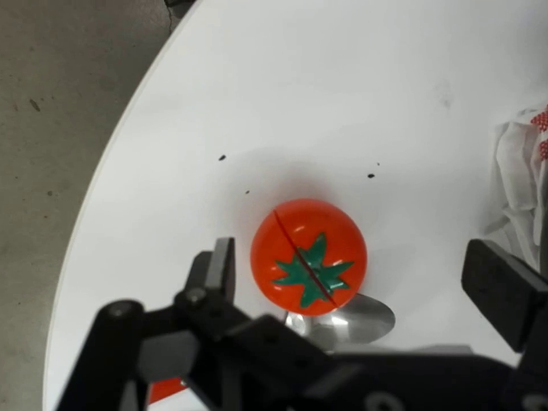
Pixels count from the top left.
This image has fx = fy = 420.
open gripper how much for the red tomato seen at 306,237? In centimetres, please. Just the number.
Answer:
5.5
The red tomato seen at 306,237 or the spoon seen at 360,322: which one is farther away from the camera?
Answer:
spoon
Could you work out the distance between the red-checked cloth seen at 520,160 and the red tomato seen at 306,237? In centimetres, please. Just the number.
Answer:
12.5
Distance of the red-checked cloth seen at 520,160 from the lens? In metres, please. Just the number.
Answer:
0.220
